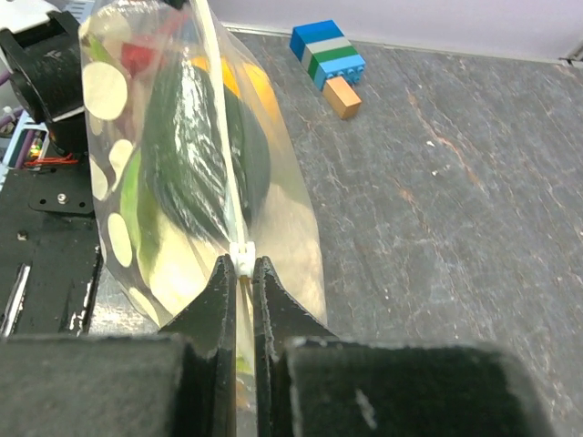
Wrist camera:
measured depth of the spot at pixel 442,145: 53.5 cm
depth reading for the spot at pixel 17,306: 33.5 cm
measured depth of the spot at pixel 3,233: 36.2 cm
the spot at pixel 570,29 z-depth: 70.0 cm
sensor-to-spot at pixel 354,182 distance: 47.9 cm
